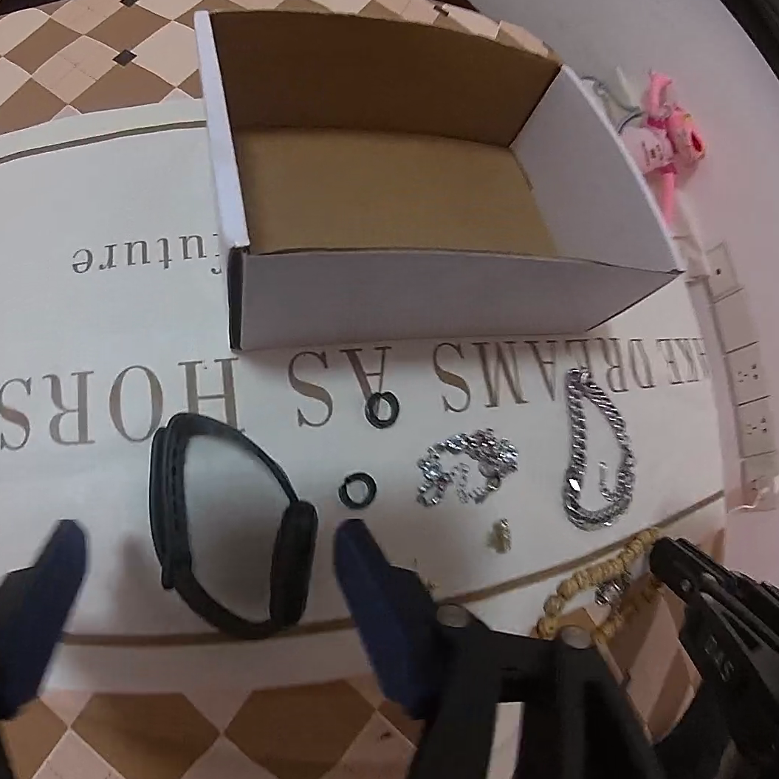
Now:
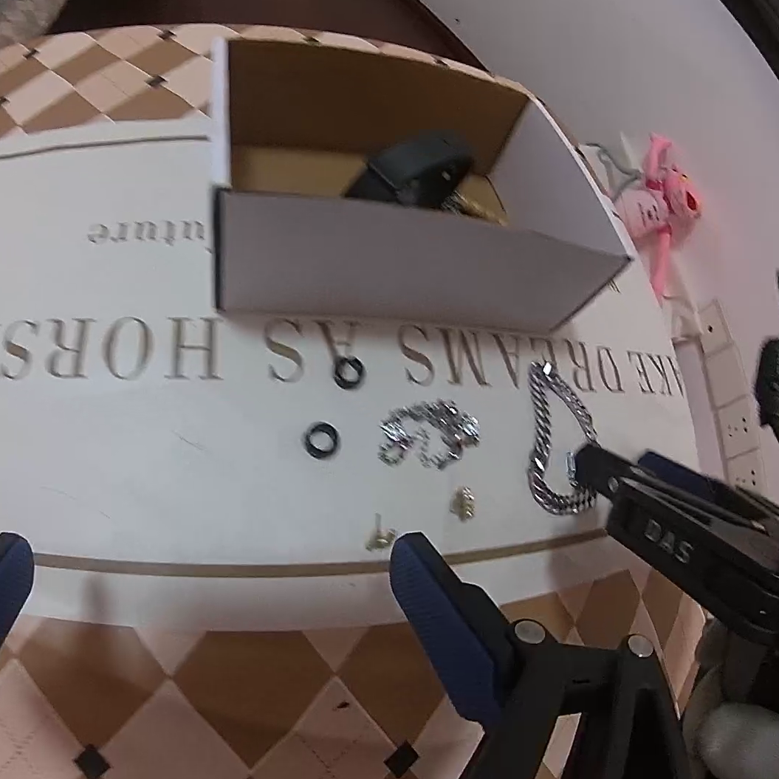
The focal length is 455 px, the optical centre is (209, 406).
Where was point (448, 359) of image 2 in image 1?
[485, 378]
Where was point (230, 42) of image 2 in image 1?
[213, 17]
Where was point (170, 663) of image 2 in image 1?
[221, 721]
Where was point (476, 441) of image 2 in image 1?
[514, 468]
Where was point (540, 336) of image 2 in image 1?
[575, 337]
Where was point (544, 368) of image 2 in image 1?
[580, 376]
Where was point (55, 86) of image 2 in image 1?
[10, 76]
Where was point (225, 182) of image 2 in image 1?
[243, 240]
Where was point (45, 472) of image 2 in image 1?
hidden
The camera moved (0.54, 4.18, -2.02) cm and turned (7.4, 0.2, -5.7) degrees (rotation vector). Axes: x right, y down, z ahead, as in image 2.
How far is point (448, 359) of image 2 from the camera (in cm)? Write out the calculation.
Match in image 1: (485, 378)
Lens distortion: too large to triangulate
Depth by eye ≈ 18.2 cm
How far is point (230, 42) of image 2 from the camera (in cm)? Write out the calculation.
Match in image 1: (213, 17)
Lens distortion: too large to triangulate
Depth by eye ≈ 16.4 cm
